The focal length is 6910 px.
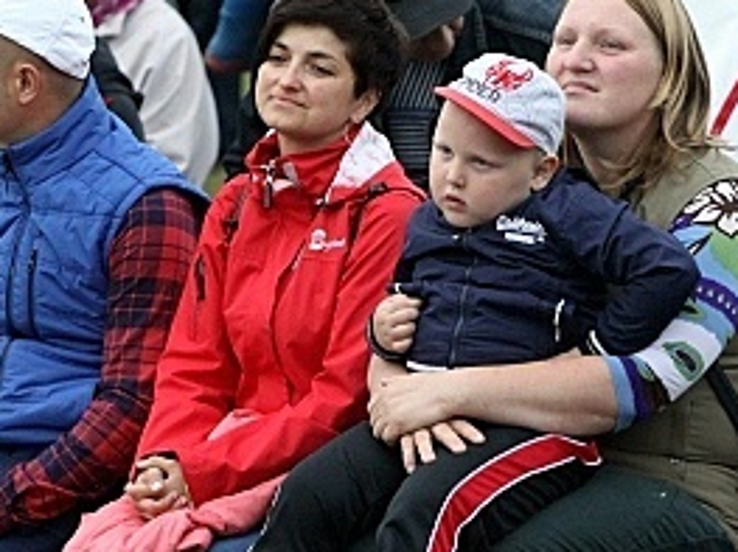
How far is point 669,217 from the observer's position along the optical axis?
12200mm

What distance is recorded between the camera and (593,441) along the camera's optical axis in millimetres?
12055

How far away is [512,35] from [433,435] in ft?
12.5

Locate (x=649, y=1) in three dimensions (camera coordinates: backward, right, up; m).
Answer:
(-12.47, 0.51, 0.50)

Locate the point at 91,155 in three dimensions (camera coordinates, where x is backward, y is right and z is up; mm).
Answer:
(-13736, -552, 240)

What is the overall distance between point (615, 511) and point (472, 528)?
1.12 feet

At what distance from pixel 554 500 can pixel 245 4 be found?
7.76m

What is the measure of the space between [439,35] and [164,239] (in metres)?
1.51

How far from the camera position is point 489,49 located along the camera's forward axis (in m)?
15.5

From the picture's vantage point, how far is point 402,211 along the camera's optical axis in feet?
42.2

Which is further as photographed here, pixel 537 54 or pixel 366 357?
pixel 537 54

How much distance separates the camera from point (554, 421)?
38.7 ft

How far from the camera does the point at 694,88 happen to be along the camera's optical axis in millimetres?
12469

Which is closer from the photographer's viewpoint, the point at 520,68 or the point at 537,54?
the point at 520,68

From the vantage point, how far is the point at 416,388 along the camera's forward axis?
38.8ft

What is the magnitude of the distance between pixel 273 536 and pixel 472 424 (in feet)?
1.53

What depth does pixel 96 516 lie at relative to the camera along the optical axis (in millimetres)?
12998

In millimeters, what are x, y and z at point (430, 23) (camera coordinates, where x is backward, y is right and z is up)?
(-14704, 131, 537)

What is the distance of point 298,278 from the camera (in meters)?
12.9

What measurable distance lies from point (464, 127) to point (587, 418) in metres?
0.56
